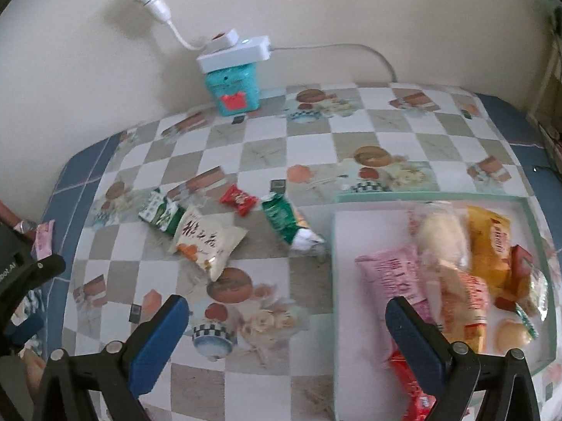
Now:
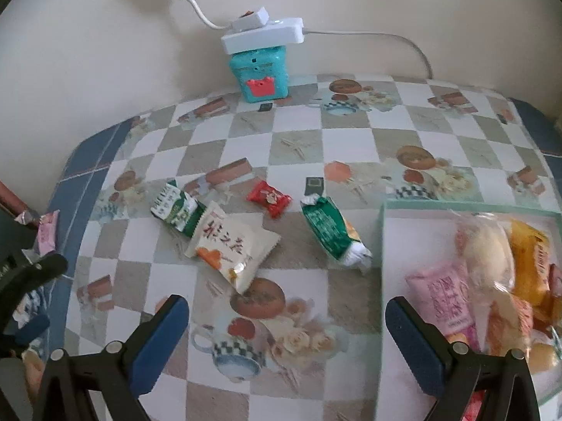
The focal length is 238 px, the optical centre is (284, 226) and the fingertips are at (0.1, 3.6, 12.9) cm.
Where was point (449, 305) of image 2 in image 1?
[396, 283]
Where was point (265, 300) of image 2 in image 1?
[236, 286]
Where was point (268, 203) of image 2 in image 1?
[237, 204]
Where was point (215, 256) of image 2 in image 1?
[192, 250]
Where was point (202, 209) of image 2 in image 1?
[182, 211]
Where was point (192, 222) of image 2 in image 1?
[173, 223]
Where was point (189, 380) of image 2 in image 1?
[173, 361]
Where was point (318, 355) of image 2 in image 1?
[283, 333]
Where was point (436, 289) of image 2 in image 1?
[383, 269]
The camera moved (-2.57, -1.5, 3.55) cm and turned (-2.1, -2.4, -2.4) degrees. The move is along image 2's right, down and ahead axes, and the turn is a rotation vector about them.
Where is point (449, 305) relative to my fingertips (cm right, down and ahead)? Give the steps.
In image 1: (396, 283)
Lens distortion: too large to triangulate
Estimated depth: about 14.3 cm
Right of the camera: about 12.6 cm
Down from the camera: about 6.1 cm
Offset = (right, down, depth) - fingertips = (12.6, 6.1, 14.3) - (0.1, 3.6, 12.9) = (12.5, 2.5, 1.4) cm
Would closing now pinch that exact spot? no
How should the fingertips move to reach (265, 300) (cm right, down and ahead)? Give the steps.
In image 1: (236, 286)
Lens distortion: small
Corrected for the turn = (236, 286) rotated by (2.1, 2.4, 2.4) degrees = (244, 275)
Parallax in y = 275 - 300 = -25 px
Pixels from centre = 275 - 226 = 49 px
Depth = (focal length * move down - pixels from centre * move ahead) / parallax = (238 * (-1.5) - 49 * 3.55) / (-25) = (-357 - 173.95) / (-25) = -530.95 / (-25) = 21.2 cm
Right of the camera: about -1.7 cm
Down from the camera: about 6.8 cm
Offset = (right, down, depth) - fingertips = (-1.7, 6.8, 21.2) - (0.1, 3.6, 12.9) = (-1.8, 3.2, 8.3) cm
Would closing now pinch that exact spot? no
